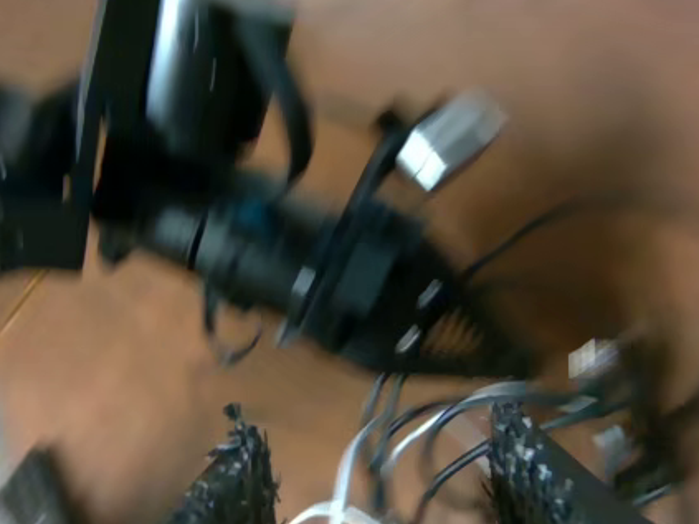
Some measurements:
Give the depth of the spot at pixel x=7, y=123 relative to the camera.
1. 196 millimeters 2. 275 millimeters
1.
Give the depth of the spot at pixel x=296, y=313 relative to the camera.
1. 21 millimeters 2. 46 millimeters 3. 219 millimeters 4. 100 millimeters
3.
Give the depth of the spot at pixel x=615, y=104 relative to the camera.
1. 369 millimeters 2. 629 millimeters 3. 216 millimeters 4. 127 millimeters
1.
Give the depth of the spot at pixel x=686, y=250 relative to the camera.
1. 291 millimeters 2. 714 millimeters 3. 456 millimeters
1.
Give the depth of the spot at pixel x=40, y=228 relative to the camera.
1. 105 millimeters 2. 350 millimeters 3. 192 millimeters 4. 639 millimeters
3.
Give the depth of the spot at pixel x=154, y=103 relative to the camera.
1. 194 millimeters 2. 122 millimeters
1.
